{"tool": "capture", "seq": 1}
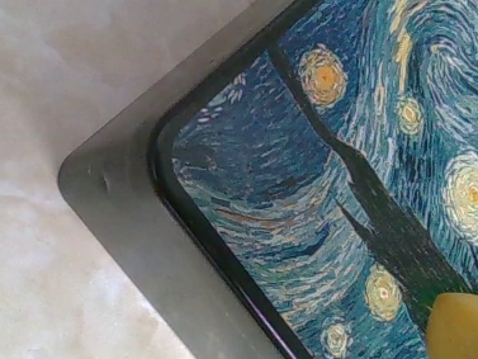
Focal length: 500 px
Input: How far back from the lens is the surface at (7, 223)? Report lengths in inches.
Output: 6.6
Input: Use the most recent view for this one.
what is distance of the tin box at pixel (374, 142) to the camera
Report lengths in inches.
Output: 6.0
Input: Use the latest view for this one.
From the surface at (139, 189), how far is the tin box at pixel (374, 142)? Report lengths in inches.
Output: 2.9
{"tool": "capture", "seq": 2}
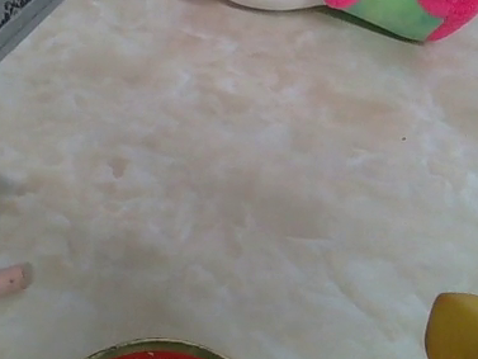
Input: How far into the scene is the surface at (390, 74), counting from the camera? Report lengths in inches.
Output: 13.4
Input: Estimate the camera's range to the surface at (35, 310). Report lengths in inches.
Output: 8.6
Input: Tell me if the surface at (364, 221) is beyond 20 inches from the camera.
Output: no
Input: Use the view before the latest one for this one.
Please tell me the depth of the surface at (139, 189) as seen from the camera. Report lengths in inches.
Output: 4.7
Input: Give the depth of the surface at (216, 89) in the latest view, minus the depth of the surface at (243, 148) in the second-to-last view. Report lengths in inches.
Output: 7.4
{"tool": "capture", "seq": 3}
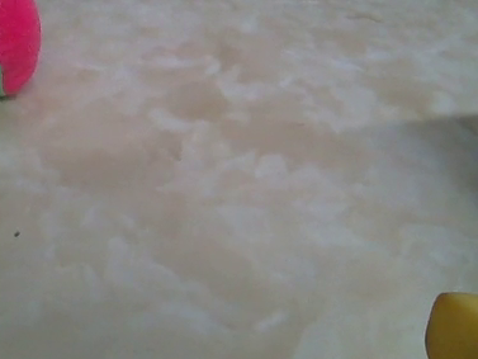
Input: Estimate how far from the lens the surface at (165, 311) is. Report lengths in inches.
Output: 7.6
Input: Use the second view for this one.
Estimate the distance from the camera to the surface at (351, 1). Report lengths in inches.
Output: 12.3
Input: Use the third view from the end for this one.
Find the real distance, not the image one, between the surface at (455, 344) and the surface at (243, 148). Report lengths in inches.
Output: 2.3
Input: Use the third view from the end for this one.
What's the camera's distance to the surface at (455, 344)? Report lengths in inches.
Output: 3.7
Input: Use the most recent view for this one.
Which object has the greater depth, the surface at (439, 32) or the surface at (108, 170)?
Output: surface at (439, 32)
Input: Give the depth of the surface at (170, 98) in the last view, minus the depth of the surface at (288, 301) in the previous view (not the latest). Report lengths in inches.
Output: 1.7
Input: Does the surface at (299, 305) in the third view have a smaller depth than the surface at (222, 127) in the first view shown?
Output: no
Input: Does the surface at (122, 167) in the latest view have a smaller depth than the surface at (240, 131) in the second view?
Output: yes
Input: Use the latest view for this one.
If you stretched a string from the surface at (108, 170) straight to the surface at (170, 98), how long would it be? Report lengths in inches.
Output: 2.6
